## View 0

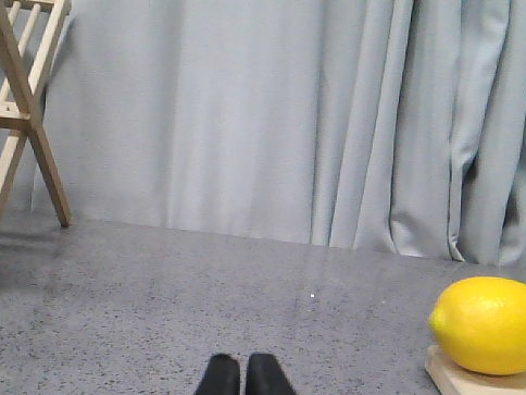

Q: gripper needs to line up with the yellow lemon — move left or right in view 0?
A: right
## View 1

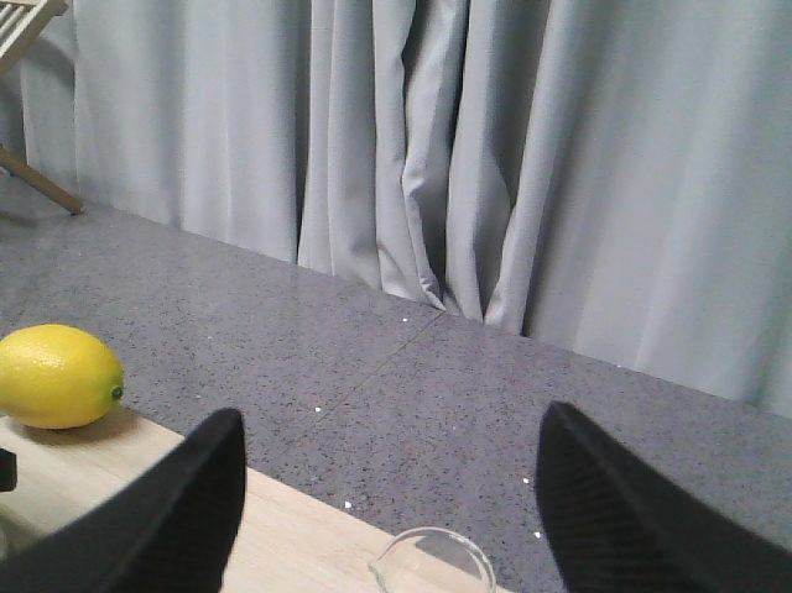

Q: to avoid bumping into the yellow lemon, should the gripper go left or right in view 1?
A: right
